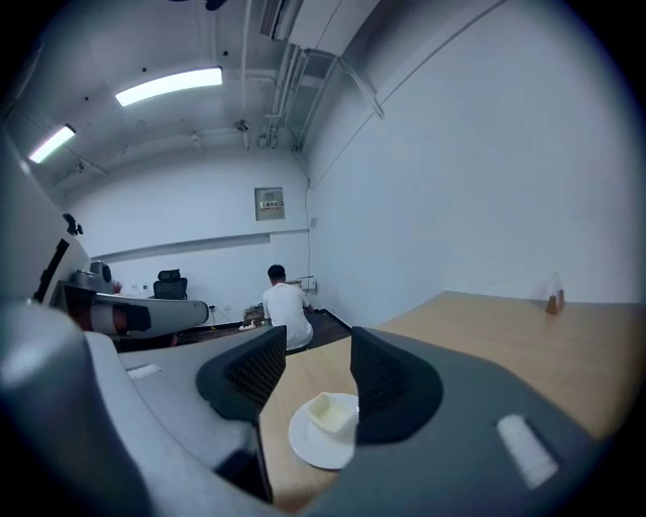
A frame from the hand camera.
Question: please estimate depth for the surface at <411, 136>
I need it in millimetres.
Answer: I'd say 691 millimetres.

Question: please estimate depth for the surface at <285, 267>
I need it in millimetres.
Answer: I'd say 2226 millimetres.

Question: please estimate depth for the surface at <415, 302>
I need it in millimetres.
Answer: I'd say 868 millimetres.

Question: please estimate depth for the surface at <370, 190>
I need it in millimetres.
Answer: I'd say 1105 millimetres.

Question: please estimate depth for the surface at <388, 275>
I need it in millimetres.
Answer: I'd say 1071 millimetres.

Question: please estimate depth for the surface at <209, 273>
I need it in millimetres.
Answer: I'd say 1881 millimetres.

